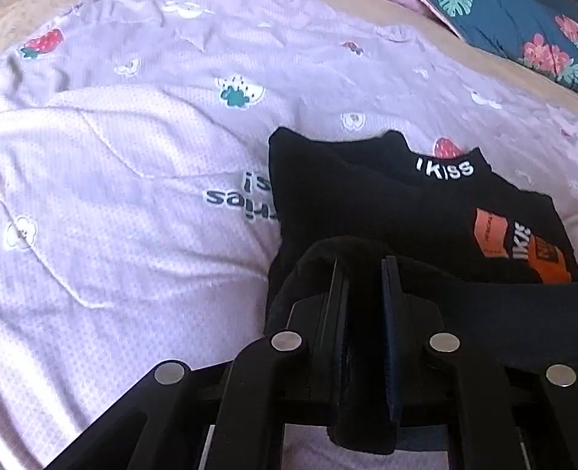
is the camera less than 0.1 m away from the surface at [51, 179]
no

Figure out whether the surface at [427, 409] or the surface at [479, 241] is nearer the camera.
the surface at [427, 409]

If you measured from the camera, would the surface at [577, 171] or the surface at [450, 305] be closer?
the surface at [450, 305]

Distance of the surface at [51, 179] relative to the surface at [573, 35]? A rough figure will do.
1.55 m

